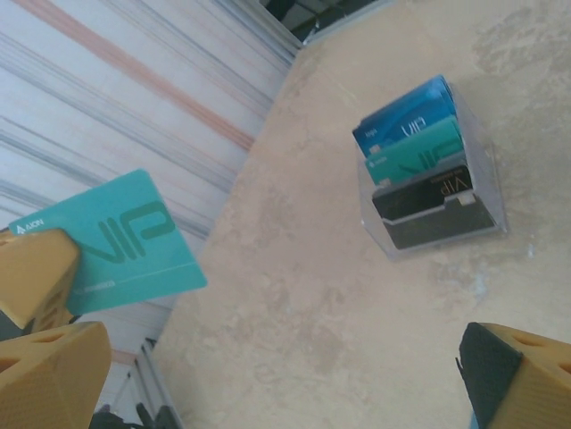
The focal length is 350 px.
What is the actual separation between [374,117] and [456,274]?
0.159 meters

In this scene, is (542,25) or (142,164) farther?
(142,164)

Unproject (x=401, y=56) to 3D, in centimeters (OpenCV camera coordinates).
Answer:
(16.0, -20.9, 47.1)

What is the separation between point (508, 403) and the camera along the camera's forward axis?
76 mm

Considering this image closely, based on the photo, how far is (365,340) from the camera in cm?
32.2

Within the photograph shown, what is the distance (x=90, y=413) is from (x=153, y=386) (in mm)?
604

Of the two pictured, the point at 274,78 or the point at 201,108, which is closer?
the point at 201,108

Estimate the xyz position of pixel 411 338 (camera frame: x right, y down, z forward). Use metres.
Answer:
(0.106, 0.104, 0.289)

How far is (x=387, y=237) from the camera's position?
323 millimetres

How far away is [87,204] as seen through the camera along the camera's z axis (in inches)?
5.57

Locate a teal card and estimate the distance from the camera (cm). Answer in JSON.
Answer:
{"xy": [116, 239], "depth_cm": 14.5}

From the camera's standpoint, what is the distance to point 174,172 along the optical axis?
729mm

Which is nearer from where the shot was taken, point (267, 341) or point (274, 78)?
point (267, 341)

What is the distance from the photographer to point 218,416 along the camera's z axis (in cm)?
43.8

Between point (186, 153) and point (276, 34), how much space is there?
336 millimetres

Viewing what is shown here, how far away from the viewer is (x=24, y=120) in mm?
589

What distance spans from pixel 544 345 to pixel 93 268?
0.534 ft

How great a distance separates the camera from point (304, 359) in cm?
36.9
